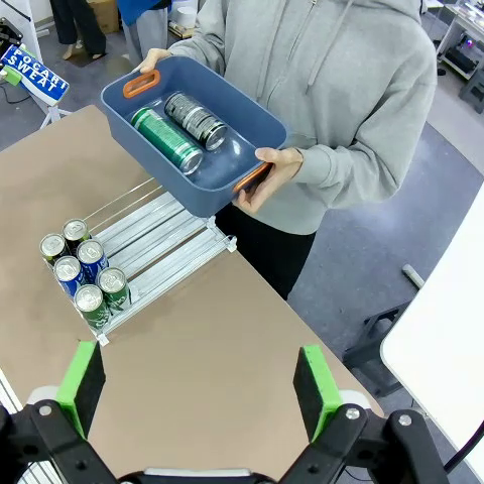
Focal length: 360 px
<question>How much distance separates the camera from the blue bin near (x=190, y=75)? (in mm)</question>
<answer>About 629 millimeters.</answer>
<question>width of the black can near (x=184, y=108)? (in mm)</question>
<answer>It measures about 50 millimeters.</answer>
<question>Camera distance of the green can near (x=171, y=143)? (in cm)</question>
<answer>About 56.2 centimeters from the camera.</answer>
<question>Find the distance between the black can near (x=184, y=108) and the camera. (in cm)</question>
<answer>Approximately 60.5 centimeters.</answer>
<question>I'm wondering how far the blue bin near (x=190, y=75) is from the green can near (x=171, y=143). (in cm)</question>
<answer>Somewhere around 17.4 centimeters.</answer>
